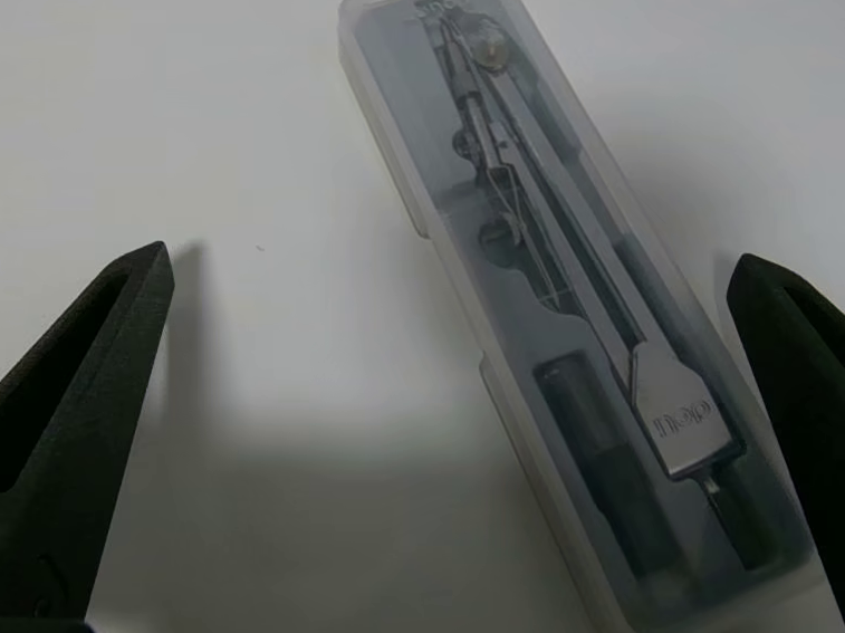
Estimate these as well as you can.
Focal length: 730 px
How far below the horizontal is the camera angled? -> 66°
